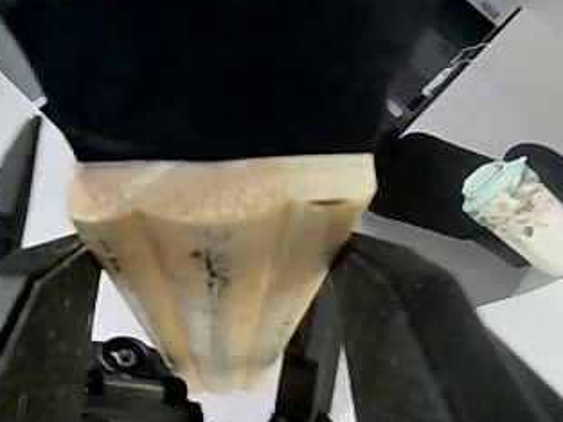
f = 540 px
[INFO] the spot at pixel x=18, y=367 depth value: 64mm
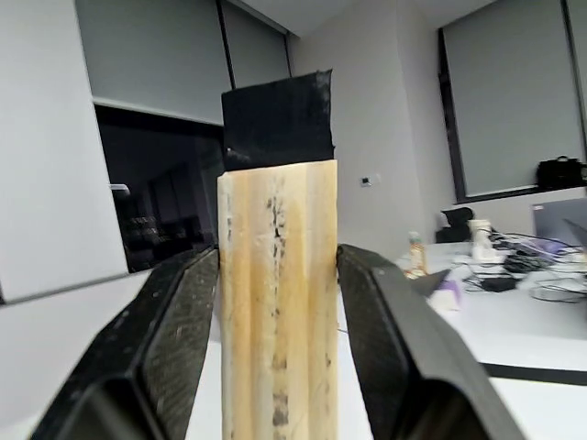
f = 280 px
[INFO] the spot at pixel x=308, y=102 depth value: 100mm
